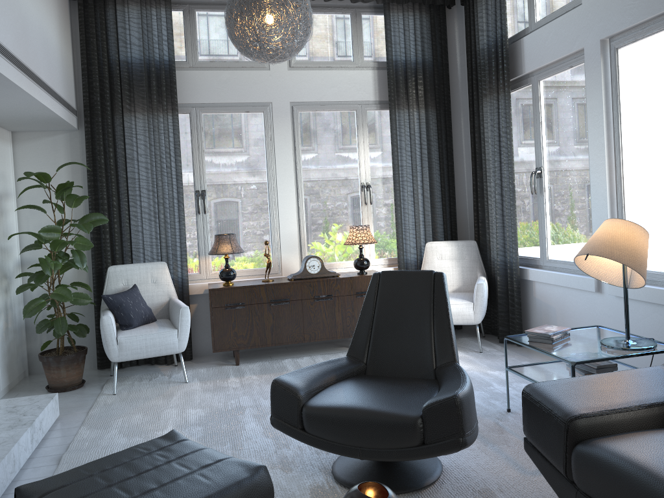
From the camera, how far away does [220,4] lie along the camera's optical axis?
4769 millimetres

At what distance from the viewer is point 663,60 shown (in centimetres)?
314

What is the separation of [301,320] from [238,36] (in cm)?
219

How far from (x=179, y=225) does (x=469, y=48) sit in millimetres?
2859

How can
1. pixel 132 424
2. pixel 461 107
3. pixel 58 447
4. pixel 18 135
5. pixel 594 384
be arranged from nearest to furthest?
1. pixel 594 384
2. pixel 58 447
3. pixel 132 424
4. pixel 18 135
5. pixel 461 107

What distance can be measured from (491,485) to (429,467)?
259 millimetres

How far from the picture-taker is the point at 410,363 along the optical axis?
106 inches

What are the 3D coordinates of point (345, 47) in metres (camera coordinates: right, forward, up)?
(0.12, 5.03, 1.56)

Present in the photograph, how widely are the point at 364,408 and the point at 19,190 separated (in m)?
3.51

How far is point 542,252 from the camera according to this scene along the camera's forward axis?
4.31 meters

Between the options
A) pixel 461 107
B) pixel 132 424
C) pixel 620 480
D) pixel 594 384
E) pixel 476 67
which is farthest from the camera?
pixel 461 107

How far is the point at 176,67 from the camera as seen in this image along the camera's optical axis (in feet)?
15.4

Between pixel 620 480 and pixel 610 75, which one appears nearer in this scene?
pixel 620 480

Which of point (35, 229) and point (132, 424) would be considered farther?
point (35, 229)

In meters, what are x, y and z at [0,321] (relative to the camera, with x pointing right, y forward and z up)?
(-2.28, 3.95, -0.66)

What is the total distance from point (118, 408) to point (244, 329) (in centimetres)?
110

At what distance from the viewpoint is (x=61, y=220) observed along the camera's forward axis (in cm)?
406

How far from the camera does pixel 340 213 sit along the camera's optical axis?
5.04 meters

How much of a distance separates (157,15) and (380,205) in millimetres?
2405

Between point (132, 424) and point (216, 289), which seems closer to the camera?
point (132, 424)

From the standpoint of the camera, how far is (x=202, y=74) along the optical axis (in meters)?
4.74

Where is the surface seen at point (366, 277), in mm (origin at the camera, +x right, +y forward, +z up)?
(276, 4563, -412)

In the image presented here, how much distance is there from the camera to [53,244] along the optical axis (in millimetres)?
3682
